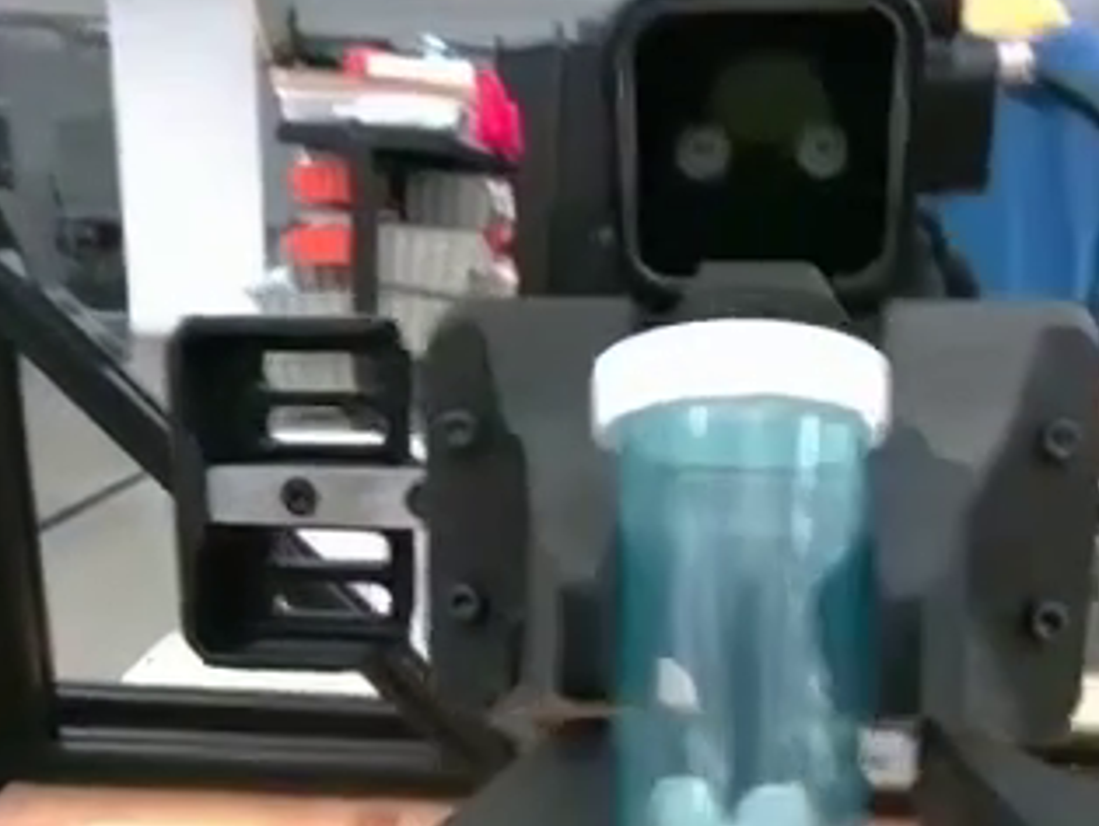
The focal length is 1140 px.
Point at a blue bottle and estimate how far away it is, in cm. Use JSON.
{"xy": [740, 400], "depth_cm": 9.6}
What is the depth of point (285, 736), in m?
0.54
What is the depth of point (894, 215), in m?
0.18
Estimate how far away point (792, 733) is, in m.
0.09
